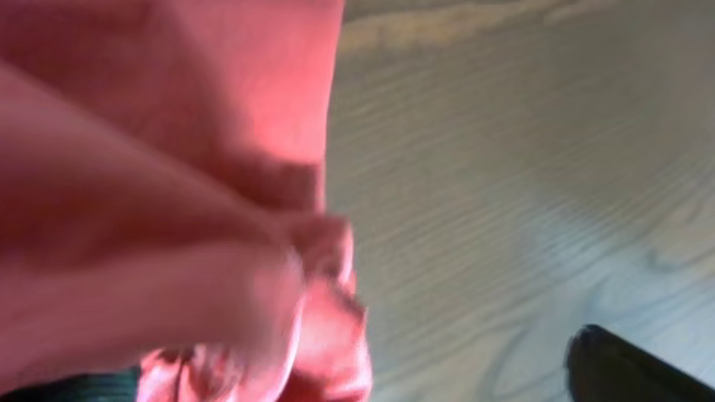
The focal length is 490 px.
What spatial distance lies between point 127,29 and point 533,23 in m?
0.196

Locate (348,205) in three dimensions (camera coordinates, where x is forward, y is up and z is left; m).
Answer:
(0.221, -0.002, 0.004)

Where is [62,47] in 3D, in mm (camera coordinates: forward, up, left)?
(139, 45, 86)

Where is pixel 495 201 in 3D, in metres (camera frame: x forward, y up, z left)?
(0.268, 0.000, -0.076)

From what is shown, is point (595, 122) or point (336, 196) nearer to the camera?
point (336, 196)

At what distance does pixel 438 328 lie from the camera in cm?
27.0

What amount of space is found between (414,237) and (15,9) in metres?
0.182

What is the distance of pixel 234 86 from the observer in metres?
0.157

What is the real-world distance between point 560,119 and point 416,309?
0.135 metres

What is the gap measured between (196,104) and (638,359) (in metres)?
0.134

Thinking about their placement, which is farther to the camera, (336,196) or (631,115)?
(631,115)

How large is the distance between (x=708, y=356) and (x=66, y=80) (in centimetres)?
55.2

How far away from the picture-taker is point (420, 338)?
0.265 metres

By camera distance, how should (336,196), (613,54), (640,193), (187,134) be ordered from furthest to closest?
(640,193)
(613,54)
(336,196)
(187,134)

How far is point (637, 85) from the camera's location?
30.5cm

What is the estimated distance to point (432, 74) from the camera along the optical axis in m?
0.226

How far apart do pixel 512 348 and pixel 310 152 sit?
0.203 m

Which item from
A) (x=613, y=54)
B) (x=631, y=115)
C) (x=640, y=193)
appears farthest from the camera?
(x=640, y=193)

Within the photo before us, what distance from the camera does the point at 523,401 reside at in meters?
0.327

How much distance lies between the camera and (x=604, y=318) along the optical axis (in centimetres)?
35.2

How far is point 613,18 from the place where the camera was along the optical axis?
0.278 m

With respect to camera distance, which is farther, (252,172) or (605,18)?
(605,18)

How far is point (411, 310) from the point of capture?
25.7 cm
